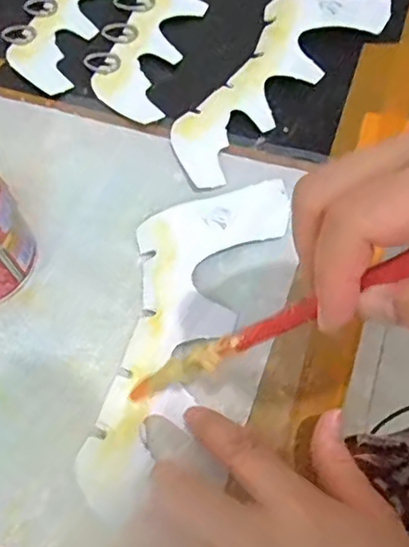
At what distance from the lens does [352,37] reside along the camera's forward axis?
17.05 inches

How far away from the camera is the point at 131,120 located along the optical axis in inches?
15.84

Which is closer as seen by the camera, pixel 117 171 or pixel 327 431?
pixel 327 431

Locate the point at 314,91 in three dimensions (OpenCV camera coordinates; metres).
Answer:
(0.078, -0.130, 0.411)

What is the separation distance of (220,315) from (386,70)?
0.233 metres

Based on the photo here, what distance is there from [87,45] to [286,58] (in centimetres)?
15.1

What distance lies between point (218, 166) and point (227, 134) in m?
0.029

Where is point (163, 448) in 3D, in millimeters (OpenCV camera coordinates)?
(-21, 88, 293)

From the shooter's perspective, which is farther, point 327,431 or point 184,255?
point 184,255

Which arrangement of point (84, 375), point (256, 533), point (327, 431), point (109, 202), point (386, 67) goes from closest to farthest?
point (256, 533) → point (327, 431) → point (84, 375) → point (109, 202) → point (386, 67)

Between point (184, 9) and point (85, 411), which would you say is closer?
point (85, 411)

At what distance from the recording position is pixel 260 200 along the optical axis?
35.8cm

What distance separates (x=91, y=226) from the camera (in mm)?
359

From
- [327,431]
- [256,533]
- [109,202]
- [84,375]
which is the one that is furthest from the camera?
[109,202]

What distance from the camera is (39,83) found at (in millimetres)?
420

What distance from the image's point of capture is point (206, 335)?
31.9 cm

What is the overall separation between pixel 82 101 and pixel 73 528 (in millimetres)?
281

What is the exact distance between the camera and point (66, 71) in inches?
16.88

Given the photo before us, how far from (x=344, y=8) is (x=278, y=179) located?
6.87 inches

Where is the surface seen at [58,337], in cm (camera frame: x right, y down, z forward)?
(-8.1, 3.6, 32.5)

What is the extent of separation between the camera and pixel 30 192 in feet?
1.224

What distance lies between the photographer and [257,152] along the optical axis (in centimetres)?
38.6

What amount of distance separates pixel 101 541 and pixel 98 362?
8.8 centimetres
